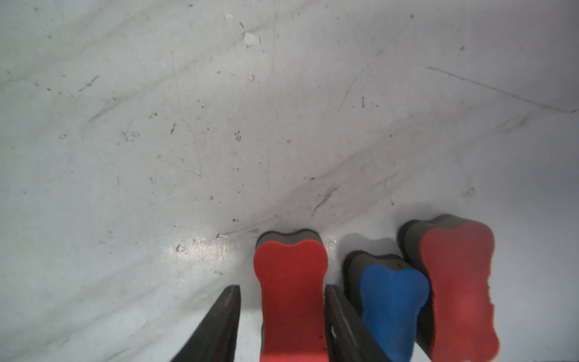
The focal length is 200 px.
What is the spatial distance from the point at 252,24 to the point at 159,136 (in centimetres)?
7.5

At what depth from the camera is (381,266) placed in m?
0.10

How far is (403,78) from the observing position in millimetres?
110

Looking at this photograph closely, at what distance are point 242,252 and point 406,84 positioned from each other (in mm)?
127

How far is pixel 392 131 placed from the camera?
0.11 m

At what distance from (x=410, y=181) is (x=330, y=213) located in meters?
0.05

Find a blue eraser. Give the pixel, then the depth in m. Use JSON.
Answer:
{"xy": [391, 297], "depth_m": 0.095}

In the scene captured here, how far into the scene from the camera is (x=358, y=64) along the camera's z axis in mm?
109

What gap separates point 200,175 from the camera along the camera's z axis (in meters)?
0.11

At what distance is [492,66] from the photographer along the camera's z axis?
0.11 metres

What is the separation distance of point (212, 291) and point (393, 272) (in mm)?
99

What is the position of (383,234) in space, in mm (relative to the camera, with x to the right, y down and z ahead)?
(59, 29, 118)

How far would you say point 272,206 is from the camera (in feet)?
0.38

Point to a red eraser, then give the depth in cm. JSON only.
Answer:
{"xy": [292, 266], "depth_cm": 9.7}

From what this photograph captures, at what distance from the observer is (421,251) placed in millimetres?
98

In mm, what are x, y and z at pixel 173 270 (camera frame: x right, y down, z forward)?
(-63, 49, 119)
